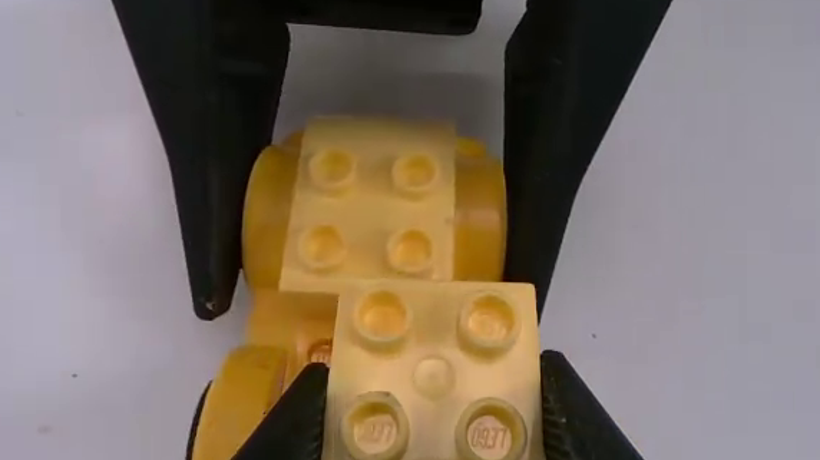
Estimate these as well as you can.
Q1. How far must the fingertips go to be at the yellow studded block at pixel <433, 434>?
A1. About 1.4 cm.

